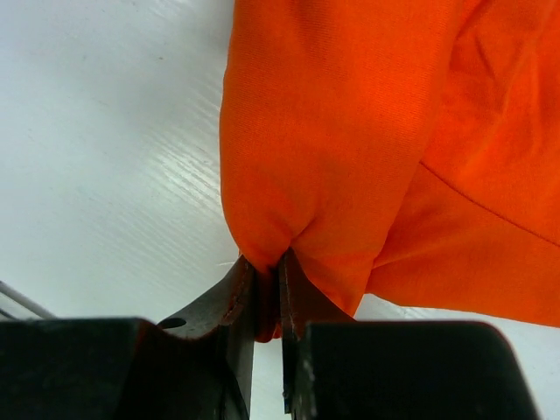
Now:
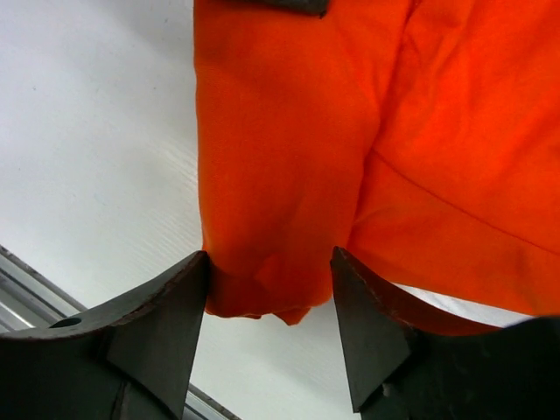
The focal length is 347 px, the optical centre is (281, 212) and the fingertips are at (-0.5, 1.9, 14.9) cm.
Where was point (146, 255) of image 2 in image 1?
[145, 261]
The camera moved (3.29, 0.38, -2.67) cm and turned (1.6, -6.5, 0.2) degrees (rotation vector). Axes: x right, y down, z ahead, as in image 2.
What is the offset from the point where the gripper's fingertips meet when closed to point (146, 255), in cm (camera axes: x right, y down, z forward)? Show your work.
Same point in image 1: (145, 261)
Lens distortion: small
Without the rotation = (145, 261) rotated by (-1.6, 6.5, -0.2) degrees = (188, 269)
Disparity in x = 188 - 146 = 42 px
Pixels from centre = 188 - 281 = -93 px
Depth = (focal length · move right - pixels from centre · move ahead) / disparity = (347 · 3.29 - (-93) · (-2.67)) / 42 = (1141.63 - 248.31) / 42 = 893.32 / 42 = 21.3 cm
Right of the camera = (x - centre x) · depth / focal length = (146 - 281) · 21.3 / 347 = -8.3 cm
Down from the camera = (y - centre y) · depth / focal length = (255 - 212) · 21.3 / 347 = 2.6 cm
From the fingertips = (right, down, depth) - fingertips = (-8.3, 2.6, 21.3) - (-0.5, 1.9, 14.9) = (-7.8, 0.7, 6.4) cm
Would closing now pinch that exact spot? no
